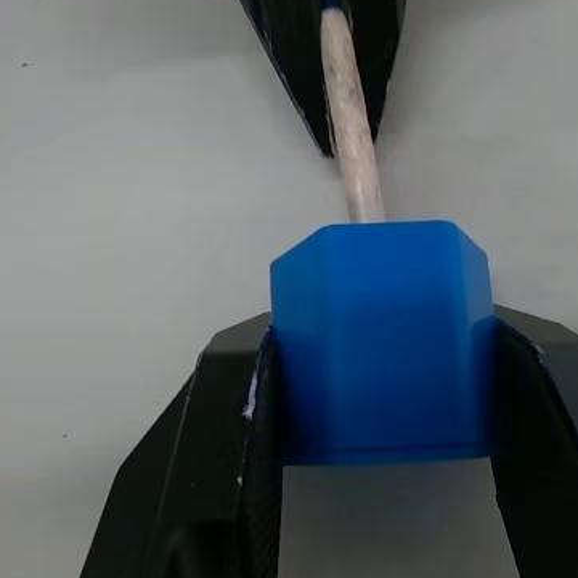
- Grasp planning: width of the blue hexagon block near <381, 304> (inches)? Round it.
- It measures about 1 inch.
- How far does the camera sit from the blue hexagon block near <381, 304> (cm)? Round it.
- The blue hexagon block near <381, 304> sits about 8 centimeters away.
